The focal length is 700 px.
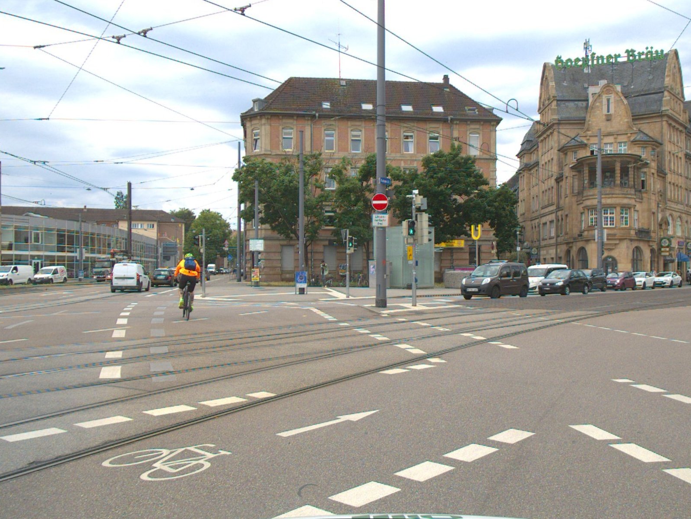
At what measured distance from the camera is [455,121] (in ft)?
225

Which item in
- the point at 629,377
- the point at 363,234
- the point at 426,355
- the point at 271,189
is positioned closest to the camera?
the point at 629,377

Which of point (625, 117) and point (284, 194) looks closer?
point (284, 194)

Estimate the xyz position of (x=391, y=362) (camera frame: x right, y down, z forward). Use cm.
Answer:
(70, 148, 1056)

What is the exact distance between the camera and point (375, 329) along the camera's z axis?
1638cm

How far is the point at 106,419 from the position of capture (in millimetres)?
6512

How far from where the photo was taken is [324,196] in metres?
58.5

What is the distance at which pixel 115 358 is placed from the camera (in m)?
11.2

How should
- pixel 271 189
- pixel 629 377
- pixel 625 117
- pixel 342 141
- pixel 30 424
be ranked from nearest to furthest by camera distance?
pixel 30 424
pixel 629 377
pixel 271 189
pixel 342 141
pixel 625 117

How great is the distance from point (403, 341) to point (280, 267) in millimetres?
53496

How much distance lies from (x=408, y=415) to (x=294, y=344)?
20.9 feet

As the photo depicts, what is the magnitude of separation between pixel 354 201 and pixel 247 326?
4541 centimetres

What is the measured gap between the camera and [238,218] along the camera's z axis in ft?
222

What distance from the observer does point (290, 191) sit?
5617cm

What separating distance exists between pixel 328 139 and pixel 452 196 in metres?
15.4

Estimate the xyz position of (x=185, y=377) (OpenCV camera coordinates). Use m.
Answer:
(-2.06, 1.45, 9.10)

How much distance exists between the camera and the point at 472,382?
883cm

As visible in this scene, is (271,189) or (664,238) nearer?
(271,189)

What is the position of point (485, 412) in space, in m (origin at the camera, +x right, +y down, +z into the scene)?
(1.43, 1.49, 7.07)

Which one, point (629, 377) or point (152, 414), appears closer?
point (152, 414)

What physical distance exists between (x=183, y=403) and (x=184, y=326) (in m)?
10.1

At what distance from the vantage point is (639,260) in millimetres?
72870

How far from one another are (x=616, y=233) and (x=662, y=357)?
60.6 meters
